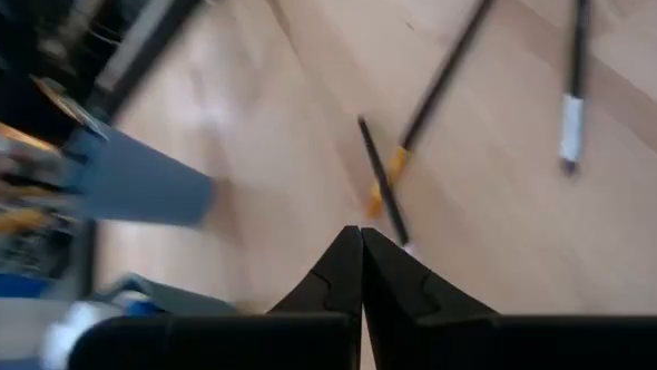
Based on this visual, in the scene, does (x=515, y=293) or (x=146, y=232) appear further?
(x=146, y=232)

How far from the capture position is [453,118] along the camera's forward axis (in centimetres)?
20.8

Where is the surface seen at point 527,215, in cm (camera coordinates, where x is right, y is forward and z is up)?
(9.3, 16.9, -1.4)

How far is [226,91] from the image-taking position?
0.388m

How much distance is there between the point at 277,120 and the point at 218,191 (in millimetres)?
90

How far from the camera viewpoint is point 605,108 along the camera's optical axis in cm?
16.1

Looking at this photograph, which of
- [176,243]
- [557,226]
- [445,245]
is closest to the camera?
[557,226]

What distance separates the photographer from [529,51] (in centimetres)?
19.1

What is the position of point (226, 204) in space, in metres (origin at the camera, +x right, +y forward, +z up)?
(-0.092, 0.326, -0.018)

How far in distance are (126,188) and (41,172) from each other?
0.055m

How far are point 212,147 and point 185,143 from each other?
63 millimetres

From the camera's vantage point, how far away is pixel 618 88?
0.160 m

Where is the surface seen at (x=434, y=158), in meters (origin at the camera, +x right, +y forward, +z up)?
(0.061, 0.208, 0.015)

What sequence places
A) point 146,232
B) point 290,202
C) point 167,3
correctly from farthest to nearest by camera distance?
point 167,3 > point 146,232 > point 290,202

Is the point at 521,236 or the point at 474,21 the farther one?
the point at 474,21

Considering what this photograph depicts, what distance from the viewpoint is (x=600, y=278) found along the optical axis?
0.145m

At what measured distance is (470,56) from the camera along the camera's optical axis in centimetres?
21.3

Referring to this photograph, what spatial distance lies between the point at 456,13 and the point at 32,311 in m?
4.119

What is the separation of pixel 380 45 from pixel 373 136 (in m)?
0.074

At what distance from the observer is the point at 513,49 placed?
19.7 centimetres

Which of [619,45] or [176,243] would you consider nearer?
[619,45]

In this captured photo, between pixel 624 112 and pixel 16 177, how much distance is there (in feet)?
1.163

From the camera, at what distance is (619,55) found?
164mm
